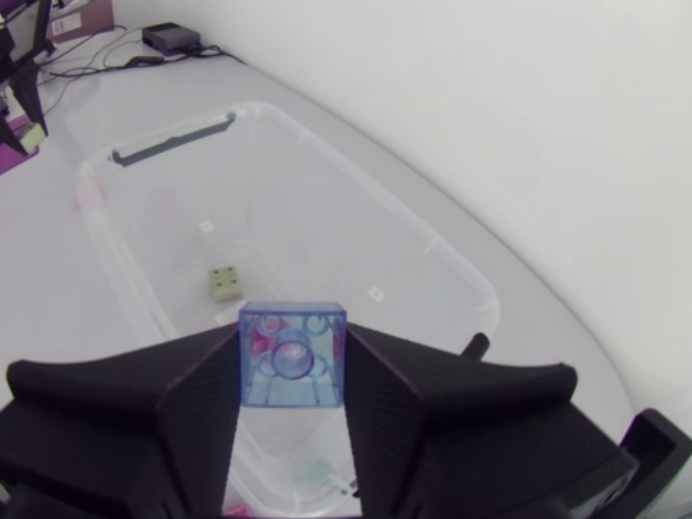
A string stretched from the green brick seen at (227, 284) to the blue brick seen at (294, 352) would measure 256 mm.
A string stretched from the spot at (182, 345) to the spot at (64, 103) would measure 842 mm.
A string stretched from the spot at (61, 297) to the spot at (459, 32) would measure 663 mm.
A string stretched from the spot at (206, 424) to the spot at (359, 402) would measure 38 mm.
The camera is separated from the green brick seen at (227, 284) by 327 mm.
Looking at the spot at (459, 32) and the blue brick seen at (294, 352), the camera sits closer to the blue brick seen at (294, 352).
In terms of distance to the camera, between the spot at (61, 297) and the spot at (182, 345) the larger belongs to the spot at (61, 297).
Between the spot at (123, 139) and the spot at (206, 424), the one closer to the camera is the spot at (206, 424).
